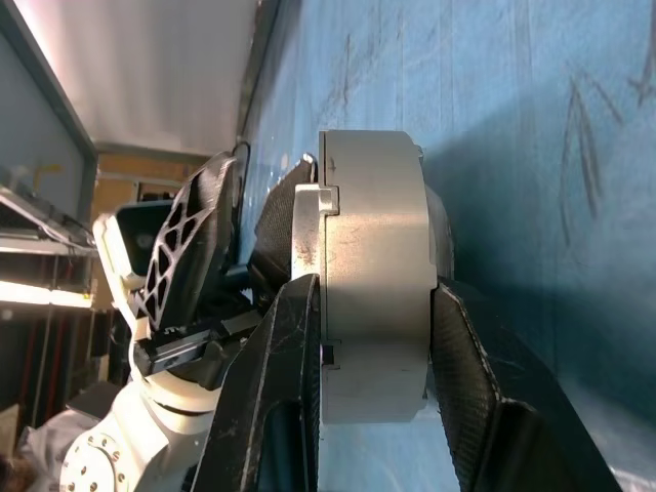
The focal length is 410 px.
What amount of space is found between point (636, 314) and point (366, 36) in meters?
0.218

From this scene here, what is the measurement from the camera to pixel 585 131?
9.8cm

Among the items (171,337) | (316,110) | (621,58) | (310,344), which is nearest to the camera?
(310,344)

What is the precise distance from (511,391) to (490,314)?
0.054ft

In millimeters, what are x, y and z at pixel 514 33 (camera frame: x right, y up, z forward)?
(59, 67, 124)

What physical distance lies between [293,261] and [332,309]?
0.016m

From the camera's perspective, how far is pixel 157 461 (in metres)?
0.202

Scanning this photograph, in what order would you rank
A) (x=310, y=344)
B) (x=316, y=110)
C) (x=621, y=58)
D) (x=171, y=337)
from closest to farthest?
(x=310, y=344) < (x=621, y=58) < (x=171, y=337) < (x=316, y=110)

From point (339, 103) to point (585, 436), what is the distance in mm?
261

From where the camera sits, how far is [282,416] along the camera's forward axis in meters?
0.061

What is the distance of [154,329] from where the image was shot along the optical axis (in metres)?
0.154

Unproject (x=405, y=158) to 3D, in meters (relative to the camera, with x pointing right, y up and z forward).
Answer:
(0.021, 0.024, 0.105)

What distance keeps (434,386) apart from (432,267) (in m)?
0.040

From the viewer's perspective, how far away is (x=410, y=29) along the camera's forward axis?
0.189 metres

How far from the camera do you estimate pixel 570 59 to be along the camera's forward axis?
0.104 metres

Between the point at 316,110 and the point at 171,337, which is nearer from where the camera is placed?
the point at 171,337

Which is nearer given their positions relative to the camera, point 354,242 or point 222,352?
point 354,242

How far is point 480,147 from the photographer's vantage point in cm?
13.5

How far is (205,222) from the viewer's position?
0.416ft

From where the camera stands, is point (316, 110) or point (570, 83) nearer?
point (570, 83)

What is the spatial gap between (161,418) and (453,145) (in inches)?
7.13

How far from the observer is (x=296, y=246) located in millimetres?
99

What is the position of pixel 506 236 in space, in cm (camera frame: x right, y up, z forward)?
(5.5, 0.4, 12.0)
